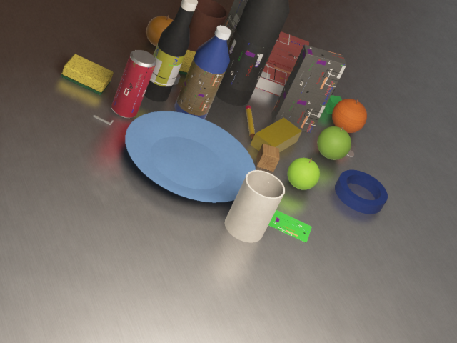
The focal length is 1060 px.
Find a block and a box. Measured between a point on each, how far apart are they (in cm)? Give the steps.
Block: at (268, 157), depth: about 212.3 cm
Box: at (309, 87), depth: about 223.0 cm
Difference in the image plane: about 17.4 cm
Depth difference = 223.0 - 212.3 = 10.7 cm
Total distance = sqrt(difference in the image plane^2 + depth difference^2) = sqrt(17.4^2 + 10.7^2) = 20.4 cm
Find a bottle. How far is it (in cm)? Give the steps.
Location: (205, 75)
Edge pixels: (188, 114), (225, 26)
Apparent span = sqrt((225 - 188)^2 + (114 - 26)^2) = 95 px
Real span: about 19.8 cm
Depth = focal length * real span / apparent span = 1060 * 19.8 / 95 = 220.9 cm
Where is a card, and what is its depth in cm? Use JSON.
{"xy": [290, 226], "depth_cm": 202.8}
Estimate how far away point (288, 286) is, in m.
1.891
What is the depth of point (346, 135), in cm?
222.7
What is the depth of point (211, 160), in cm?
209.3
